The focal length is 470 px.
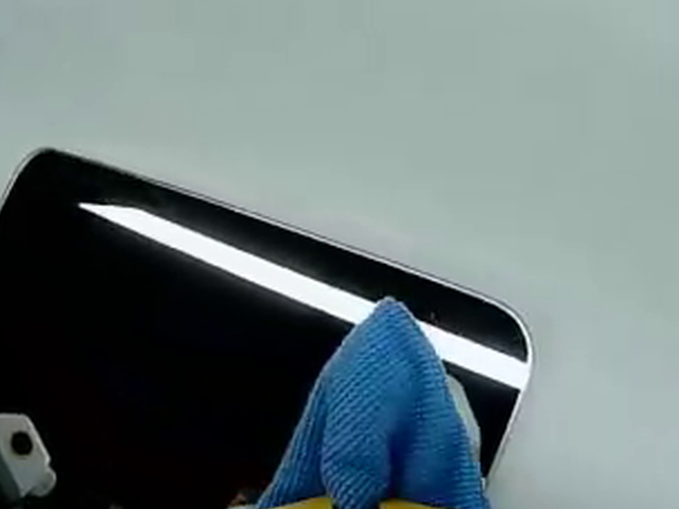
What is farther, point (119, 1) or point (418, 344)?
point (119, 1)

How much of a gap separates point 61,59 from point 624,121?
0.28 metres

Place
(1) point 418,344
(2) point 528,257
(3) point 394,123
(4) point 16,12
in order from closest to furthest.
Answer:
(1) point 418,344, (2) point 528,257, (3) point 394,123, (4) point 16,12

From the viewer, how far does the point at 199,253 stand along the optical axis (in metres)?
0.16

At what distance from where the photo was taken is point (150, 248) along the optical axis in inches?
6.34

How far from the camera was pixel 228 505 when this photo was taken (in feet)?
0.42

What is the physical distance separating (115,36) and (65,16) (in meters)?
0.06

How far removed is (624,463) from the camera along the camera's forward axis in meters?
0.12

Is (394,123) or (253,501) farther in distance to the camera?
(394,123)

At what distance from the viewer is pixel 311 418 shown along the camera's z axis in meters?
0.11

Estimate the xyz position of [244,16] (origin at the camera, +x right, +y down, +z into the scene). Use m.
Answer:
(-0.045, -0.115, 0.203)

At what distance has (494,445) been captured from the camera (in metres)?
0.12

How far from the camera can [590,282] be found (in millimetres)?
140

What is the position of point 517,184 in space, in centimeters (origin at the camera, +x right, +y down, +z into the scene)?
(6.2, -2.5, 15.5)

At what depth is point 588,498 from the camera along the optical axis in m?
0.12

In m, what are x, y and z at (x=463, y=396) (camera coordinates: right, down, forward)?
(0.036, 0.041, 0.129)

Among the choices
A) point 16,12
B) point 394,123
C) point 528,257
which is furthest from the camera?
point 16,12

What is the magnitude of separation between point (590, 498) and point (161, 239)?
0.17m

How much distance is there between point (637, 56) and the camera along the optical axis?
170mm

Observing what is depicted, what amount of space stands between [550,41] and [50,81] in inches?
10.02

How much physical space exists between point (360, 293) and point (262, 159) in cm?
6.5

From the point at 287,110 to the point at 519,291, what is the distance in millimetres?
109

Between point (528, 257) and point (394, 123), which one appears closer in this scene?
point (528, 257)
